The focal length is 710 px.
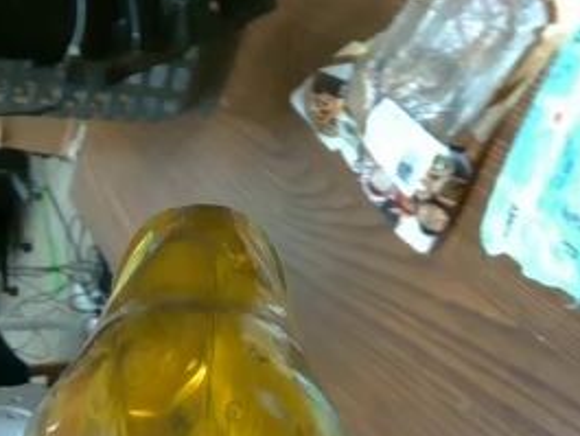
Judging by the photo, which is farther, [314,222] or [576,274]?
[314,222]

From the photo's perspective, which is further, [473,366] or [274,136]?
[274,136]

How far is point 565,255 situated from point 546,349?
0.061 m

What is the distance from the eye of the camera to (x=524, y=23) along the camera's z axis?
39.7 centimetres

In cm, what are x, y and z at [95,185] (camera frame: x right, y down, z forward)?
(-26.0, -4.4, 91.9)

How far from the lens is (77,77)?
0.439 metres

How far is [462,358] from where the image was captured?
42.4 centimetres

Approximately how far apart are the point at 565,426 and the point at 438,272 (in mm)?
114

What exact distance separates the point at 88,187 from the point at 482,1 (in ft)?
2.123

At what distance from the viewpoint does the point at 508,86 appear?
1.333 feet

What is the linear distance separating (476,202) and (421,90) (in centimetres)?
7.2

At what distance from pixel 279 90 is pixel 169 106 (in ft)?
0.371

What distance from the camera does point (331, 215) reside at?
53.3 cm

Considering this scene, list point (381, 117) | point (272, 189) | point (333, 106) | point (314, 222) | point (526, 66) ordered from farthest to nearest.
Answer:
point (272, 189) > point (314, 222) > point (333, 106) > point (381, 117) > point (526, 66)

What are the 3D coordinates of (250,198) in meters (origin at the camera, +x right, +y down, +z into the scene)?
(-0.036, -0.017, 0.622)

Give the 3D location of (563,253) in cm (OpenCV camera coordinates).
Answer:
(12.6, 1.7, 35.1)

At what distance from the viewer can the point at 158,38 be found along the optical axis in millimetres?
394

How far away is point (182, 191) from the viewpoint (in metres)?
0.721

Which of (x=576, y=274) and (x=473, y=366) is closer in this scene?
(x=576, y=274)

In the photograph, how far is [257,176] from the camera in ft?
2.022

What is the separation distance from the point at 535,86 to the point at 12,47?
0.286 m

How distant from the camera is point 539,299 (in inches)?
15.37

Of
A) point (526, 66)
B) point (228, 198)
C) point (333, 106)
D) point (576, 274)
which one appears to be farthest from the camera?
point (228, 198)
